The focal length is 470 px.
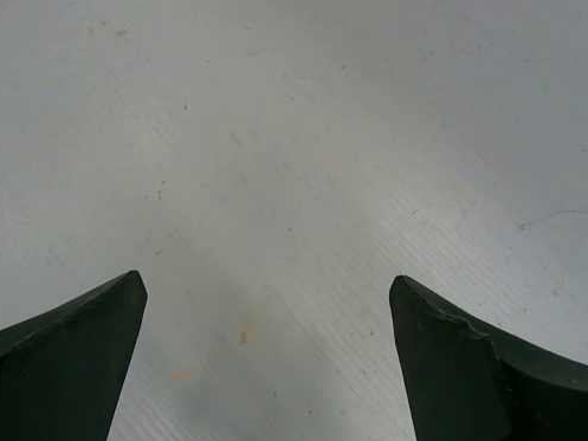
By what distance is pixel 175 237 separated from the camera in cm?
25.1

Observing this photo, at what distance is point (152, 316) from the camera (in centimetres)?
23.8

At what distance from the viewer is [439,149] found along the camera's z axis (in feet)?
0.909

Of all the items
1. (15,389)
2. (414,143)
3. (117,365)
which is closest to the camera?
(15,389)

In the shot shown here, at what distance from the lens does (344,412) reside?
0.229m

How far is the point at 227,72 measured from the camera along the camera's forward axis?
0.935 feet

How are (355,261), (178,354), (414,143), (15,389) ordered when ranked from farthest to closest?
(414,143), (355,261), (178,354), (15,389)

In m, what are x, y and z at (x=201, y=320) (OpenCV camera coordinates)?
(-0.048, 0.052, 0.239)

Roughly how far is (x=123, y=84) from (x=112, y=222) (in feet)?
0.286

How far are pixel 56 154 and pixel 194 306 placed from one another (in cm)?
12.0

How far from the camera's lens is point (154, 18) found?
0.294 meters

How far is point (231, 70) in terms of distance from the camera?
0.285m

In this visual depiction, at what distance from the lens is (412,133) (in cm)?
28.0

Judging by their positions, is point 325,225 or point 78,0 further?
point 78,0

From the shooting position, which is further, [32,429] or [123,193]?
[123,193]

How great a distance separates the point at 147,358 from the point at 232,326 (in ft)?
0.150

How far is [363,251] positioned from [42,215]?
0.583ft

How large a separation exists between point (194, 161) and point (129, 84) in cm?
6.5

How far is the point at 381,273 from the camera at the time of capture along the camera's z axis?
25.2cm

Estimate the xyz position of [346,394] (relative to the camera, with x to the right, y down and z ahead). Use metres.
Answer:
(0.026, 0.088, 0.232)

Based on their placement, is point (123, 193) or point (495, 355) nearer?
point (495, 355)

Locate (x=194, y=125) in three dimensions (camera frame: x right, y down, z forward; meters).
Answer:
(-0.058, -0.055, 0.273)

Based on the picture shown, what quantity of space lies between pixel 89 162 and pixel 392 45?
0.198 m
